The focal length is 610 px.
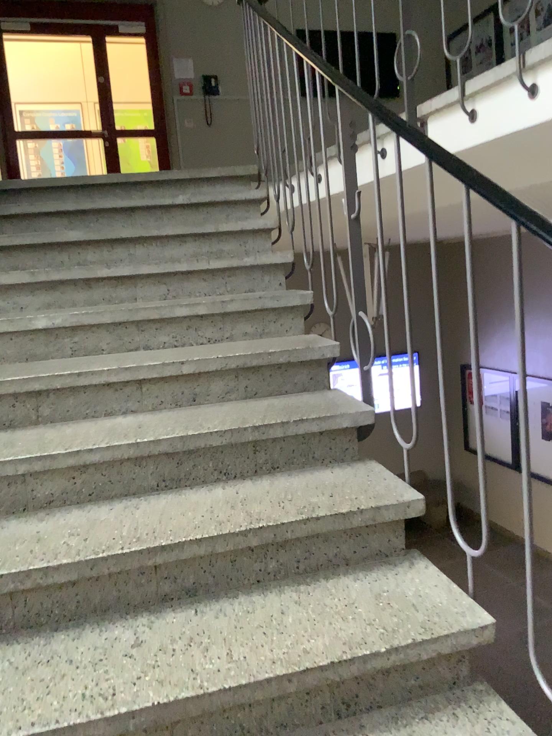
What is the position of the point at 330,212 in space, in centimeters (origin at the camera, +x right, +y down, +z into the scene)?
(19, -50, 207)

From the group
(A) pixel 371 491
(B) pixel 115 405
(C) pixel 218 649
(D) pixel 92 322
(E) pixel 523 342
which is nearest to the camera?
(E) pixel 523 342

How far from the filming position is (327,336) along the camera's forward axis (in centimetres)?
214

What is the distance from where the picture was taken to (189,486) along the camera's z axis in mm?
1679

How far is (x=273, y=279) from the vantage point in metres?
2.51

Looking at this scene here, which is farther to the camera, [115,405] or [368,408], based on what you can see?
[115,405]

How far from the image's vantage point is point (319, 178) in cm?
204

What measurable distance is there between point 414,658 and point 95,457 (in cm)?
92

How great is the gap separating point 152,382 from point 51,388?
1.00 feet

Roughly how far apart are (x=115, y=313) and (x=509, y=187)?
1561 mm

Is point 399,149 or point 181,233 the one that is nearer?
point 399,149

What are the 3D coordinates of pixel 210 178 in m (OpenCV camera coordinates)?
(-0.34, -0.94, 3.19)

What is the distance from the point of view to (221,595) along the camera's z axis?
1408 millimetres

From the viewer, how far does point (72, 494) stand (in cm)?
163

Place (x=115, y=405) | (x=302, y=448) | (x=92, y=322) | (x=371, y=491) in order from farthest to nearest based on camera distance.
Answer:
(x=92, y=322) → (x=115, y=405) → (x=302, y=448) → (x=371, y=491)

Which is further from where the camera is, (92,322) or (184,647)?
(92,322)

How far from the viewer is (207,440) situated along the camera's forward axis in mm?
1673

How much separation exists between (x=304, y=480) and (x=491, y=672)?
2.04 ft

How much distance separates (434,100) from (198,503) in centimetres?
171

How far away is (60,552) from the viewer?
135cm

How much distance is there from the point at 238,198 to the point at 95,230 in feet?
2.30

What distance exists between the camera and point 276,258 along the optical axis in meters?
2.57

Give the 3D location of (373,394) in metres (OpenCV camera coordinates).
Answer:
(0.28, 0.10, 1.75)
